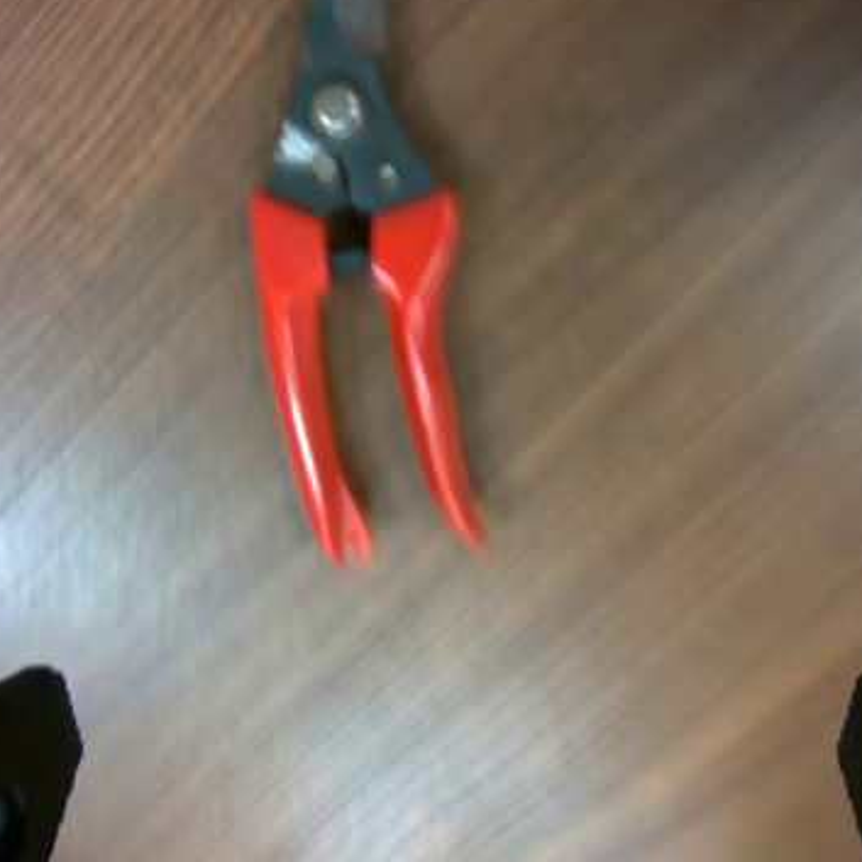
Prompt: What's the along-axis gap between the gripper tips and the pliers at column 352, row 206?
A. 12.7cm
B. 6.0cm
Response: A.

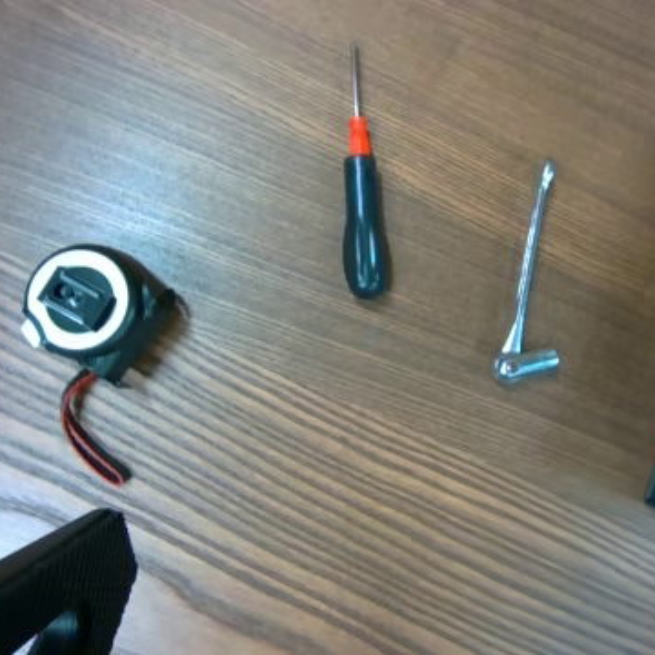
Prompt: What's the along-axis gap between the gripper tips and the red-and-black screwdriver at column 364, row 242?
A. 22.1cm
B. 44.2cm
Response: A.

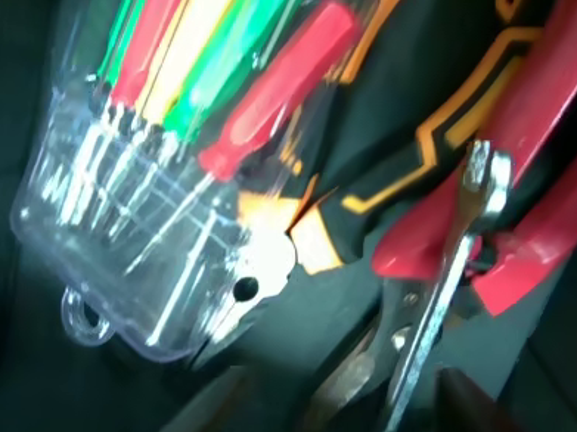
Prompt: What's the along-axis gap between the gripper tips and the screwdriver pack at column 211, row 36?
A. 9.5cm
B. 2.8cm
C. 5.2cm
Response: C.

